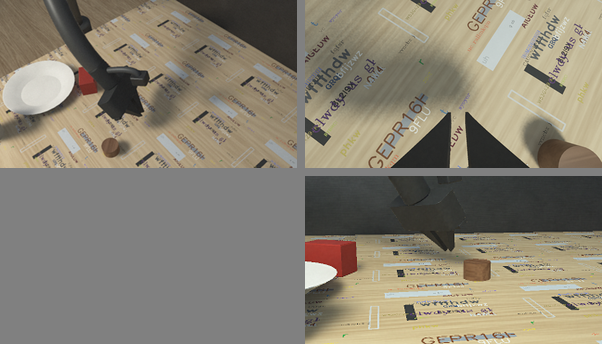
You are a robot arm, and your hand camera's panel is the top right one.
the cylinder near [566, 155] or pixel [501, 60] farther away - pixel [501, 60]
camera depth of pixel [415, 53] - 14 cm
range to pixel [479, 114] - 13 cm
